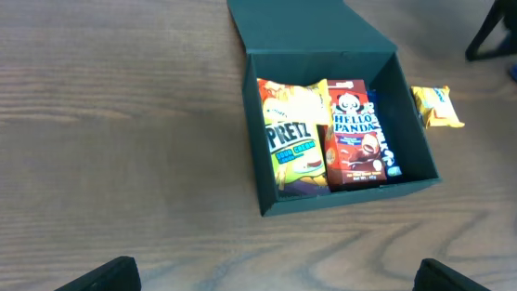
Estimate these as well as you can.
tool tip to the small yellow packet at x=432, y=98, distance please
About 45cm.
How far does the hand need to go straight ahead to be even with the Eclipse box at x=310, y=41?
About 34cm.
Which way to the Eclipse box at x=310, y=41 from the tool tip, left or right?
Right.
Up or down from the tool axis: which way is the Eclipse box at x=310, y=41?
Up.
